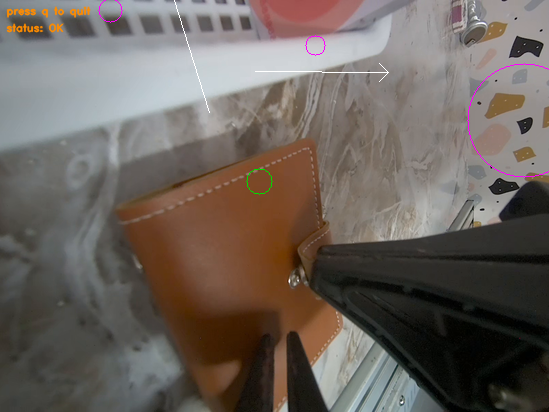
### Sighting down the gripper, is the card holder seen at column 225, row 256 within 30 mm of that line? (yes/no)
No

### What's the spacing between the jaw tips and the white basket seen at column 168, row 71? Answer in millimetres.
Roughly 94 mm

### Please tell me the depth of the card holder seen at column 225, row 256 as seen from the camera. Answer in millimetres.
Roughly 79 mm

